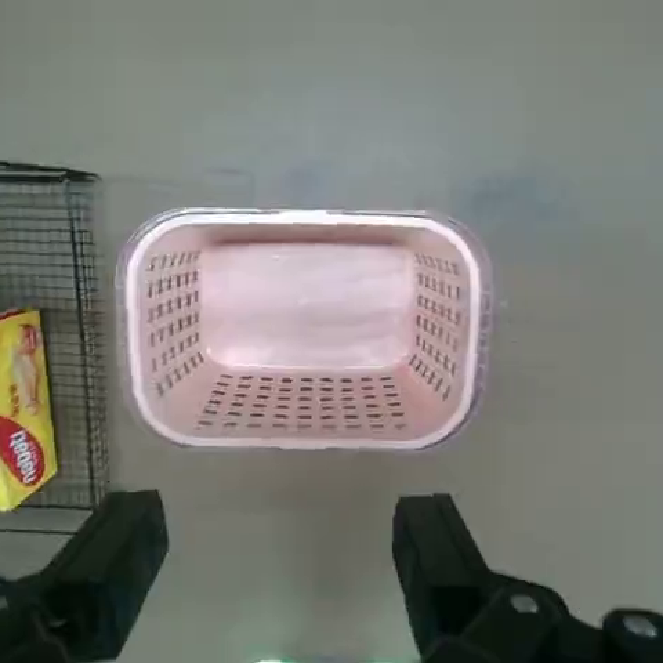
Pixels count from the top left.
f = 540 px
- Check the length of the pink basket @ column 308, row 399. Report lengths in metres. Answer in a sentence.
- The real-world length of the pink basket @ column 308, row 399 comes to approximately 0.290 metres.
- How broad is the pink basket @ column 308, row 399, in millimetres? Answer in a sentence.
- Measured across, the pink basket @ column 308, row 399 comes to 198 millimetres.
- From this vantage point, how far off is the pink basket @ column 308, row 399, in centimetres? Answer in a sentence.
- From the lens, the pink basket @ column 308, row 399 is about 54.8 centimetres away.
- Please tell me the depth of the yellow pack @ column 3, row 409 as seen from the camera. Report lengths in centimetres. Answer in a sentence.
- The range from the camera to the yellow pack @ column 3, row 409 is 54.6 centimetres.
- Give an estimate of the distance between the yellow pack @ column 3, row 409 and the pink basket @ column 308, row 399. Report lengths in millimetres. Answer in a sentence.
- The estimated distance from the pink basket @ column 308, row 399 to the yellow pack @ column 3, row 409 is 314 millimetres.
